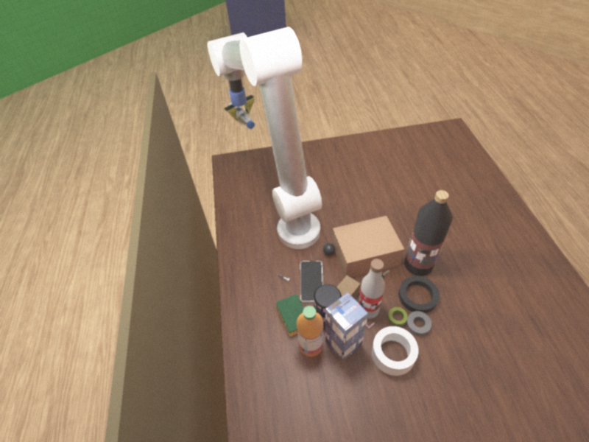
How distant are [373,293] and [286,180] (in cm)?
39.0

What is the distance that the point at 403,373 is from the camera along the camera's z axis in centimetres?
100.8

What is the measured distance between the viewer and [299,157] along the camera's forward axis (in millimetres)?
1091

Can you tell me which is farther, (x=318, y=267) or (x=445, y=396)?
(x=318, y=267)

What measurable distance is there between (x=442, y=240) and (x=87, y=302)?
176.0cm

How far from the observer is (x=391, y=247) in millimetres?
1171

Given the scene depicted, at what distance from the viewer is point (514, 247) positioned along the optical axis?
1251 mm

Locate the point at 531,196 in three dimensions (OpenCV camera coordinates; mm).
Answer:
(1385, -144, 2311)

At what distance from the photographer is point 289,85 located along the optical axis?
3.219ft

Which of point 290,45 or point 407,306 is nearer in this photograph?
point 290,45

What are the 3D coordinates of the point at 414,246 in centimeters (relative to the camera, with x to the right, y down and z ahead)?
(34.1, 7.2, 112.1)

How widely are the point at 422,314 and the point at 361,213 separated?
1.365 ft

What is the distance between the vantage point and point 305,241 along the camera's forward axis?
4.145 ft

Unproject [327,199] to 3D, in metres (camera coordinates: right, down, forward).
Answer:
(0.118, -0.078, 1.423)

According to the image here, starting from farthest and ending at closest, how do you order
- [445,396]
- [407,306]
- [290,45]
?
[407,306] → [445,396] → [290,45]

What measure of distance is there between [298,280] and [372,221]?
294 mm

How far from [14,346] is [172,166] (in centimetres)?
130.9

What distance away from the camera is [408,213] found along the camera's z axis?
1.362 meters

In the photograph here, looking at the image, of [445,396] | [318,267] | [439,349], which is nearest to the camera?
[445,396]

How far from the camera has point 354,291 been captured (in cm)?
112.2

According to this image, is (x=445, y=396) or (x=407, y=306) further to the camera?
(x=407, y=306)

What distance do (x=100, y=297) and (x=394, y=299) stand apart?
1553mm

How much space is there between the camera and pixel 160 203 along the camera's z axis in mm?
1105
